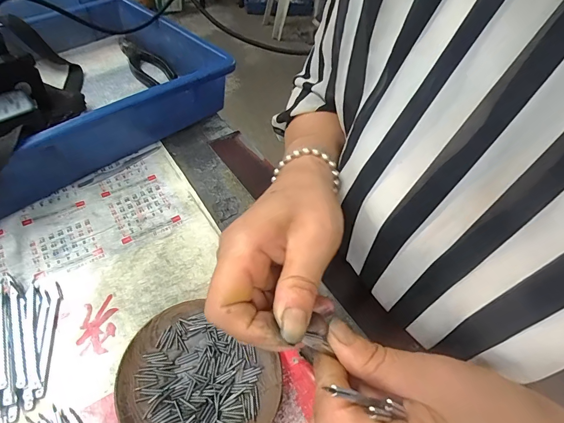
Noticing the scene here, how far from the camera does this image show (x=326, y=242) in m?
0.198

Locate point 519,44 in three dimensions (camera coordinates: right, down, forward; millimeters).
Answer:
(106, -75, 171)

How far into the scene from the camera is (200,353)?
27.9 centimetres

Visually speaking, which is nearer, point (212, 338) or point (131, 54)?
point (212, 338)

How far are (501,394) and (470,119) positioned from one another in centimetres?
13.3

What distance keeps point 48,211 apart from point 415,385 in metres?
0.367

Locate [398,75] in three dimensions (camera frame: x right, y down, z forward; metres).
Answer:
(0.070, -0.083, 0.224)

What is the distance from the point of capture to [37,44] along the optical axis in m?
0.473

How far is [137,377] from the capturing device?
10.10 inches

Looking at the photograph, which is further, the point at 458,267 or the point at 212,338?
the point at 212,338

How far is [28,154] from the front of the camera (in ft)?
1.042

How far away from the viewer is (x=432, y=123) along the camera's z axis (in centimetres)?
20.3

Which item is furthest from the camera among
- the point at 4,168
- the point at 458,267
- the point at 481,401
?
the point at 4,168

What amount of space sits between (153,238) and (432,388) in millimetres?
269

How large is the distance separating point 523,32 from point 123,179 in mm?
369

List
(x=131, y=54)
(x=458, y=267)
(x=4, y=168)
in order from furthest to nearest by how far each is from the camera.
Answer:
(x=131, y=54) > (x=4, y=168) > (x=458, y=267)

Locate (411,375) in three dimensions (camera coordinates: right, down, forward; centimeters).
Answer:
(6.4, 8.2, 18.5)

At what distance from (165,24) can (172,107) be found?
167mm

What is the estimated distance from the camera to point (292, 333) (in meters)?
0.179

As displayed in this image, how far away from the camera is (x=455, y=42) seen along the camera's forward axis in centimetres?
19.5

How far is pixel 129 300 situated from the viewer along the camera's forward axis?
0.999 ft

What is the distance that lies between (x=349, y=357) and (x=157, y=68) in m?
0.514

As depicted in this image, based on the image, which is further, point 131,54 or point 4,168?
point 131,54
